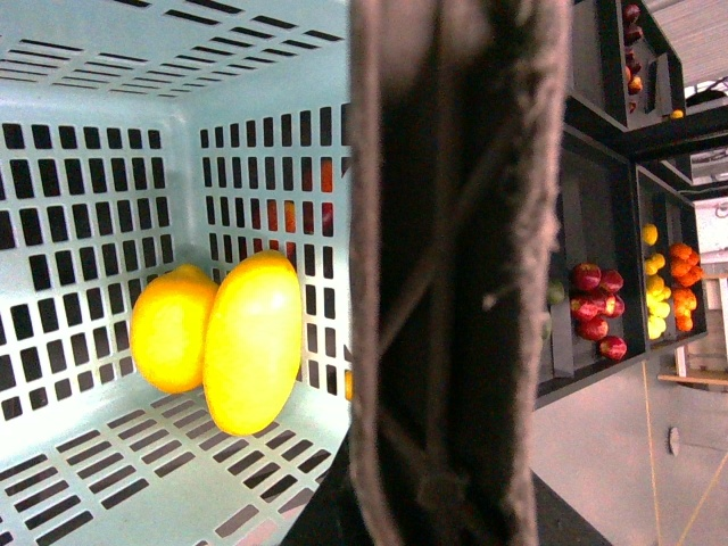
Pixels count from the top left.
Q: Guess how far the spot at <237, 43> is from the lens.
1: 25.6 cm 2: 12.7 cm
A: 2
